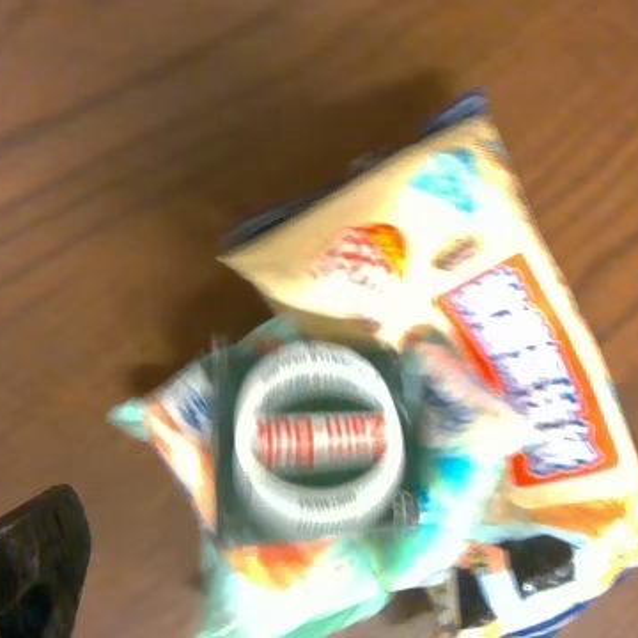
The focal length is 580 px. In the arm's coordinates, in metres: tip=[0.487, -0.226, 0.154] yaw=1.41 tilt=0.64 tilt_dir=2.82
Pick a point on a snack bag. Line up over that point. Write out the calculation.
Snack bag: at (403, 254)
Going straight down, the gripper lands at: (332, 483)
Gap right in the picture: about 0.025 m
Gap up in the picture: about 0.081 m
Picture right, in the arm's axes = (cos(yaw), sin(yaw)) = (cos(1.41), sin(1.41)) = (0.160, 0.987)
Picture up, in the arm's axes = (-sin(yaw), cos(yaw)) = (-0.987, 0.160)
Move = gap right * picture right + gap up * picture up = 0.025 * (0.160, 0.987) + 0.081 * (-0.987, 0.160) = (-0.076, 0.038) m
Target = tip + move = (0.487, -0.226) + (-0.076, 0.038) = (0.411, -0.188) m
Distance to move = sqrt((-0.076)^2 + 0.038^2) = 0.085 m
Lined up to begin with (within 0.02 m)? 0.085 >= 0.02, so no
